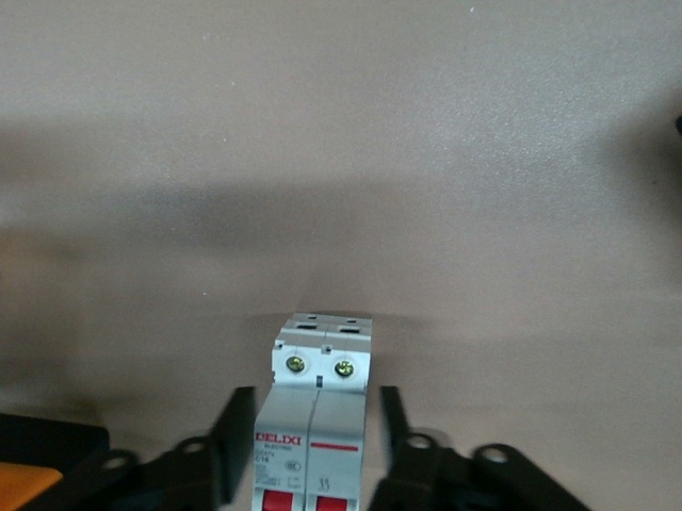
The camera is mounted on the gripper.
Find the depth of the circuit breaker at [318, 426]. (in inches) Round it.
Roughly 5 inches.
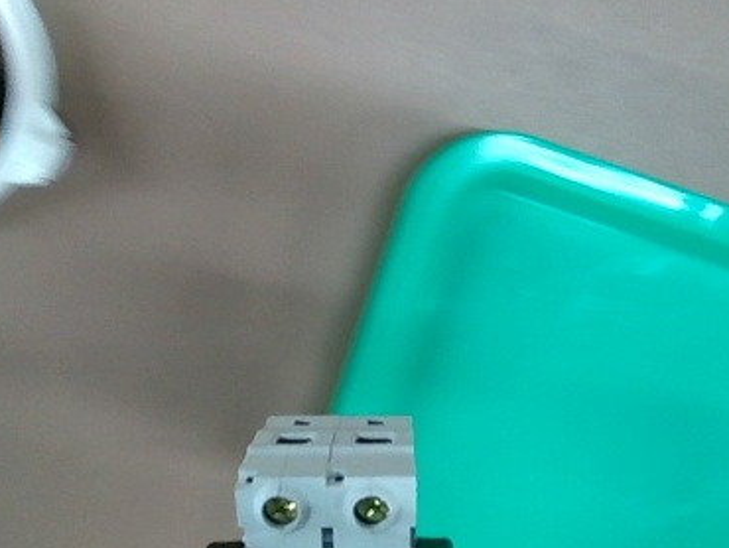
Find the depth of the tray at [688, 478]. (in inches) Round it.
Roughly 13 inches.
